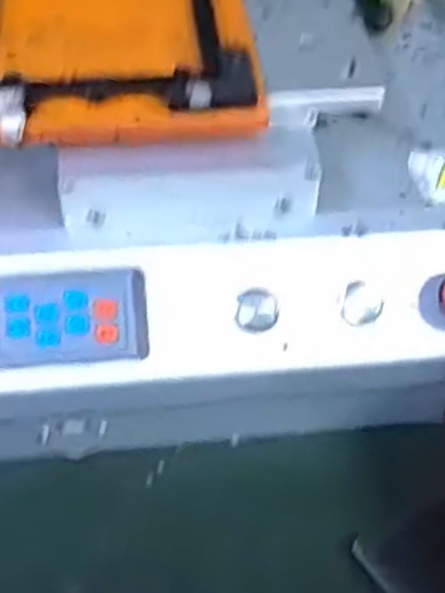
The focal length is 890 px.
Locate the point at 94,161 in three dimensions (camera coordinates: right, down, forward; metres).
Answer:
(-0.058, -0.062, 0.407)

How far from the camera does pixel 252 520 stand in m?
0.459

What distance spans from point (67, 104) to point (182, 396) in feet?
0.477

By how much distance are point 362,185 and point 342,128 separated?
43 mm

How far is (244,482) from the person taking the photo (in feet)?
1.544

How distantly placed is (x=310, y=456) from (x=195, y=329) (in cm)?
11.5

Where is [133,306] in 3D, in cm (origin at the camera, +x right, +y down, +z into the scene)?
(-4.1, 0.4, 40.9)

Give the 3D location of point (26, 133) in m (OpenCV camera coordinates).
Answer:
(-0.087, -0.073, 0.394)

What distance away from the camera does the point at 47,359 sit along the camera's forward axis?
407mm

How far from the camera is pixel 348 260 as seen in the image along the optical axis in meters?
0.419

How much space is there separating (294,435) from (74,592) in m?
0.137

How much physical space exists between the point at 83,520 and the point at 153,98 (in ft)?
0.701

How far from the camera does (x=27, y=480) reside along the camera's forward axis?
472 mm

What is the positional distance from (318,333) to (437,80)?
0.183 m

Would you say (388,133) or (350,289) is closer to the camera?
(350,289)

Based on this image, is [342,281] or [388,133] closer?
[342,281]

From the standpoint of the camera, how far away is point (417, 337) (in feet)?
1.373

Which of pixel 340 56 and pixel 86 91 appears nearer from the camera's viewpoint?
pixel 86 91

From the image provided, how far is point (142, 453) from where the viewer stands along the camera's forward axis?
478mm

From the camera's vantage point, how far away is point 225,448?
483 mm

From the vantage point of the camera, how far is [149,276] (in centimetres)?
41.1
